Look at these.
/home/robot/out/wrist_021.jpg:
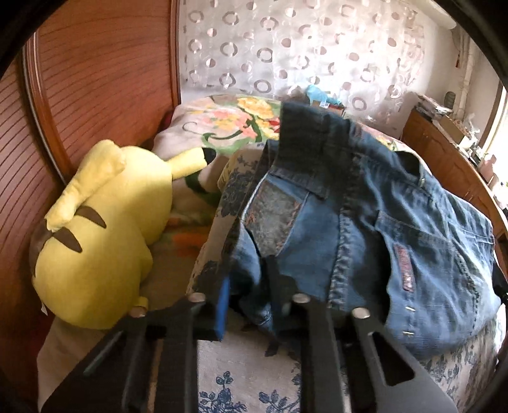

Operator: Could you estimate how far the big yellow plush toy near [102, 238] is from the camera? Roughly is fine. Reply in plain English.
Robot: Depth: 222 mm.
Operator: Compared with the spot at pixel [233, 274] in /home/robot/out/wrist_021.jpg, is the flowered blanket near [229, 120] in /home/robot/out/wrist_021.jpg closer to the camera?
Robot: No.
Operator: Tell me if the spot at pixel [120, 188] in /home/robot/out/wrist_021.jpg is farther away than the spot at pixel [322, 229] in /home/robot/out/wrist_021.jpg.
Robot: Yes.
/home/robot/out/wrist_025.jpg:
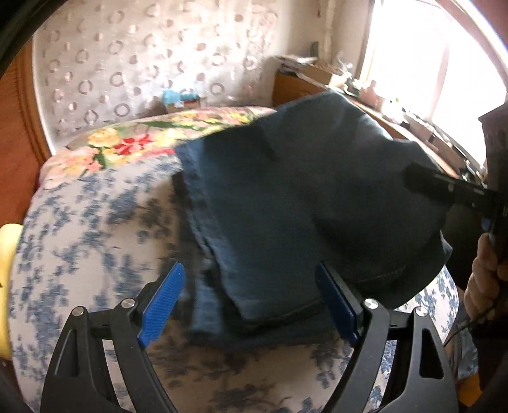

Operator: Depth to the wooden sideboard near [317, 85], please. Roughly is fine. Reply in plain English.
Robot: 1332 mm.
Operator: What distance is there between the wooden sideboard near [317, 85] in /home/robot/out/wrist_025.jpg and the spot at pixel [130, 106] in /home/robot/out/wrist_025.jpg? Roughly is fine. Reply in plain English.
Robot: That's roughly 1643 mm.
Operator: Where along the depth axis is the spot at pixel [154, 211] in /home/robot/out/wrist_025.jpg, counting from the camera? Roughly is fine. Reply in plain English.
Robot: It's roughly 227 mm from the lens.
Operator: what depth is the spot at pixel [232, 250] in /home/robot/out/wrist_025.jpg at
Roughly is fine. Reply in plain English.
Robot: Around 184 mm.
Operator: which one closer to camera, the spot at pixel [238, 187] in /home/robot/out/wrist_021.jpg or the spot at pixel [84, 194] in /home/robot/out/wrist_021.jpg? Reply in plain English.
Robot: The spot at pixel [238, 187] in /home/robot/out/wrist_021.jpg, I think.
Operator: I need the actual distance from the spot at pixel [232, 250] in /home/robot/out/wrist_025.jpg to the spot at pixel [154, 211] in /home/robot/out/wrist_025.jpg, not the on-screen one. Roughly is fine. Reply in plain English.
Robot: Somewhere around 117 mm.
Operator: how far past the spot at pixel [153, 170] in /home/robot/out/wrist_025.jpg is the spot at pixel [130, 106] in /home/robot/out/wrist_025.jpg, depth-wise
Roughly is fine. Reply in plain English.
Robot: 1073 mm, approximately.
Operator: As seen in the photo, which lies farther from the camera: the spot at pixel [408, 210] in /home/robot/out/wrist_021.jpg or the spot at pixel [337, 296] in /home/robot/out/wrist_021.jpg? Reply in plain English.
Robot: The spot at pixel [408, 210] in /home/robot/out/wrist_021.jpg, it's more distant.
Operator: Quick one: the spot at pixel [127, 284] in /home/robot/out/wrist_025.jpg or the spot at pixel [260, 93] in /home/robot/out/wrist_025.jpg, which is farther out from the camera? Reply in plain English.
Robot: the spot at pixel [260, 93] in /home/robot/out/wrist_025.jpg
